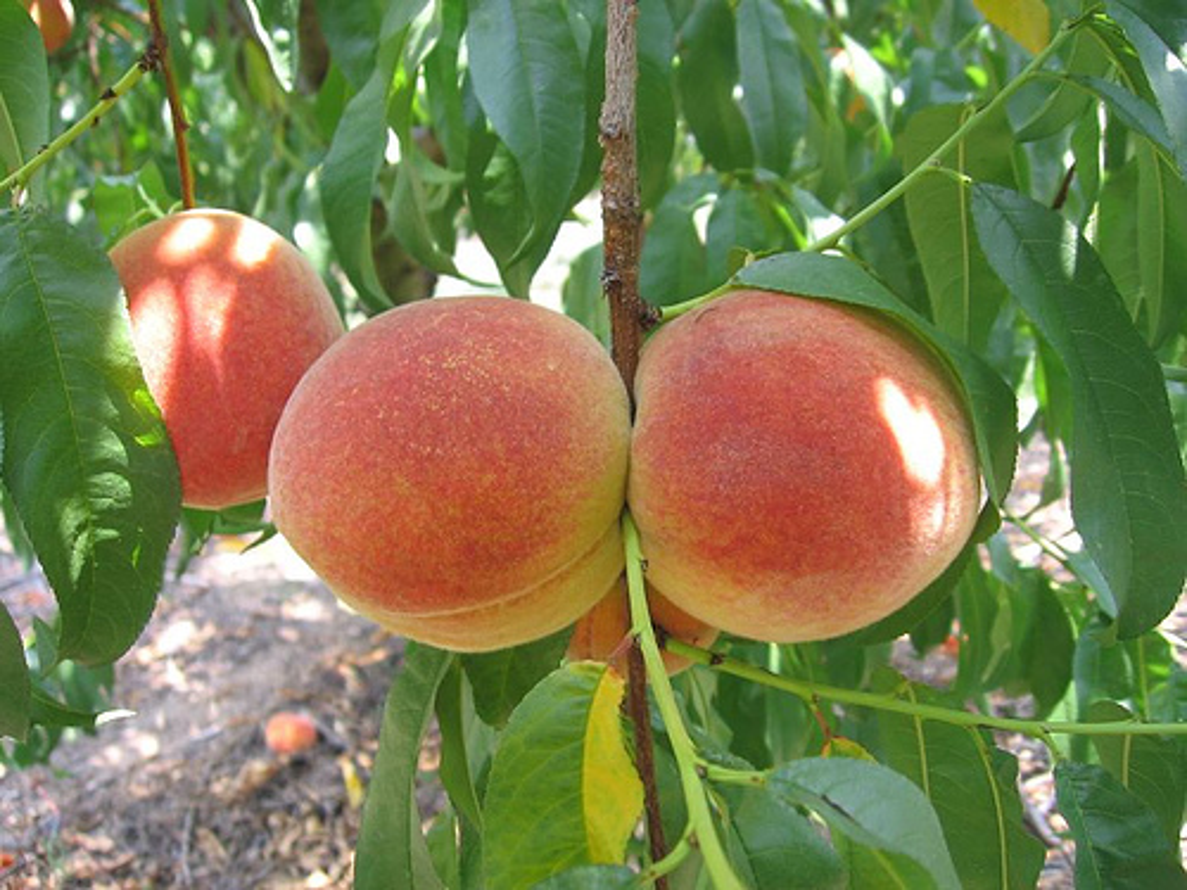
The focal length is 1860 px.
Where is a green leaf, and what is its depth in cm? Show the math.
Pixel: (881, 300)
Edge pixels: (779, 255), (1014, 437)
Apparent size = √((1014 - 779)² + (437 - 255)²) = 297 px
Physical size ≈ 6.4 cm
Distance = focal length × physical size / apparent size = 1860 × 6.4 / 297 = 40.1 cm
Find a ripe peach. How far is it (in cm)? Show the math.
Pixel: (456, 473)
Edge pixels: (276, 454), (623, 487)
Apparent size = √((623 - 276)² + (487 - 454)²) = 349 px
Physical size ≈ 7.4 cm
Distance = focal length × physical size / apparent size = 1860 × 7.4 / 349 = 39.4 cm
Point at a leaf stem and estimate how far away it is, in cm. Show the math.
Pixel: (950, 141)
Edge pixels: (805, 250), (1086, 20)
Apparent size = √((1086 - 805)² + (250 - 20)²) = 363 px
Physical size ≈ 8.4 cm
Distance = focal length × physical size / apparent size = 1860 × 8.4 / 363 = 43.0 cm
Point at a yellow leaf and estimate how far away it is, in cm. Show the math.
Pixel: (608, 777)
Edge pixels: (608, 670), (611, 862)
Apparent size = √((611 - 608)² + (862 - 670)²) = 192 px
Physical size ≈ 3.9 cm
Distance = focal length × physical size / apparent size = 1860 × 3.9 / 192 = 37.8 cm
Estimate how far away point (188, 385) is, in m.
0.449
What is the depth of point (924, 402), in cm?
39.6
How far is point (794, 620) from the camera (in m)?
0.395
